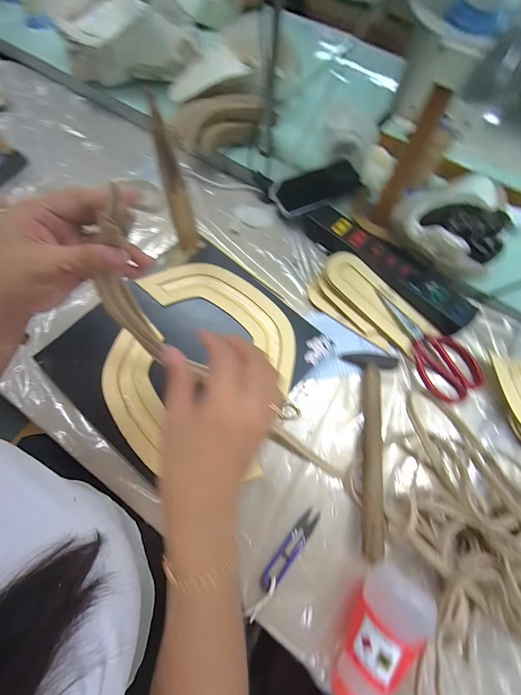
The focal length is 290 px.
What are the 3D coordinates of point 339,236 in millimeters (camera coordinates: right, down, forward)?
(129, -182, 470)

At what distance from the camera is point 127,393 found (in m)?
0.382

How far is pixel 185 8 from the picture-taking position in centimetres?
58.6

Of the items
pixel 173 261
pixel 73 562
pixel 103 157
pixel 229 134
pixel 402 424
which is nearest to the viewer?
pixel 73 562

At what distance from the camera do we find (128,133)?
1.977ft

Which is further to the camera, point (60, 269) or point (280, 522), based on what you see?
point (280, 522)

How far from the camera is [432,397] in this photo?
1.355 feet

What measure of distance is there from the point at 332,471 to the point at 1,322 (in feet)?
1.247

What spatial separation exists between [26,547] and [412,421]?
40.4 centimetres

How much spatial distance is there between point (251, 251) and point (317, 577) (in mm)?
475

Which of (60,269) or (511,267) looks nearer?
(60,269)

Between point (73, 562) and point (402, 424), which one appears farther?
point (402, 424)

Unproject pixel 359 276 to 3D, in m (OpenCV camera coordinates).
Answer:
(0.155, -0.112, 0.447)

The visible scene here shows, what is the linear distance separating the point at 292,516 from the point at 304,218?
17.99 inches

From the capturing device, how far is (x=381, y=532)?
32.8 cm

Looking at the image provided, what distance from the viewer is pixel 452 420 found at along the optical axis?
40.4 cm

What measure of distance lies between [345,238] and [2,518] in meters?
0.512

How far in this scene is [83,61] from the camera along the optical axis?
61.8 centimetres

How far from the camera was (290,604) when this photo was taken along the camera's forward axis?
1.061 ft

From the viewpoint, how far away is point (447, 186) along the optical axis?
1.643 feet

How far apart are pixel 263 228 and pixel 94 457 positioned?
1.470 feet

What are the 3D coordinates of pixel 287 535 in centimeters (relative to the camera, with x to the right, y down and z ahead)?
(3.4, 22.9, 34.9)

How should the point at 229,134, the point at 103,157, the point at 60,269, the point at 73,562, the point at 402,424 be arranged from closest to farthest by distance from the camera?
the point at 73,562
the point at 60,269
the point at 402,424
the point at 229,134
the point at 103,157
